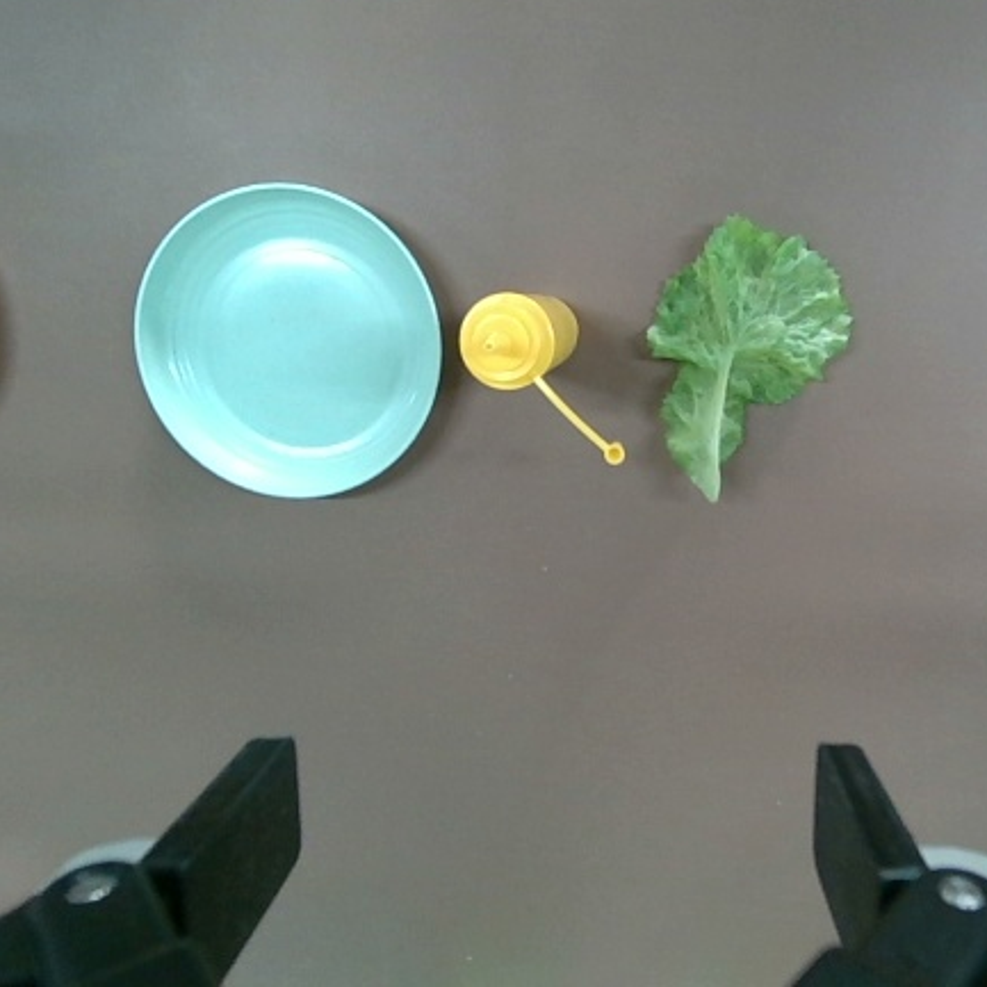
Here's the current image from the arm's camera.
Suppose the camera faces due south. Is the green lettuce leaf at pixel (751, 320) on the west or east side of the yellow squeeze bottle at pixel (518, 336)?
=> west
After the yellow squeeze bottle at pixel (518, 336) and the green lettuce leaf at pixel (751, 320) trade places, the green lettuce leaf at pixel (751, 320) ends up on which side of where it started in the image, right or left?
=> left
